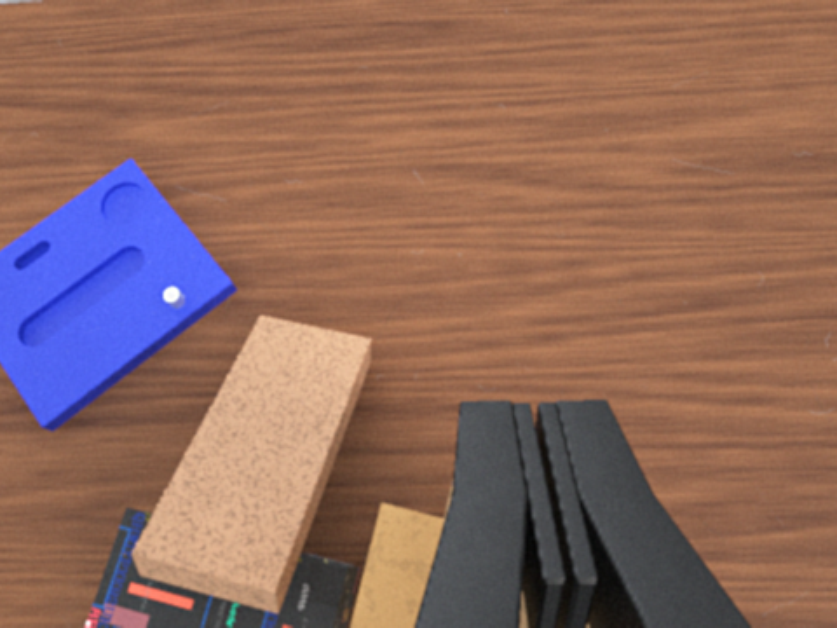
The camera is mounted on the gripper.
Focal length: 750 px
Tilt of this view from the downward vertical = 20°
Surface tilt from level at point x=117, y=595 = 0°
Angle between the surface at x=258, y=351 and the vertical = 63°
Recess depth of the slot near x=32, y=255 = 0.6cm
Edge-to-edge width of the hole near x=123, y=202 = 2.4cm
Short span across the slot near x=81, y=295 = 1.7cm
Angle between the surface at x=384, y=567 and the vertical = 90°
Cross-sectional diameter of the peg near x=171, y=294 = 0.8cm
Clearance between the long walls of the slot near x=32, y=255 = 0.8cm
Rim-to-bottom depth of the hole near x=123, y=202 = 0.4cm
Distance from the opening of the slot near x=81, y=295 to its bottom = 0.5cm
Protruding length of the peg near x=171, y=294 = 0.9cm
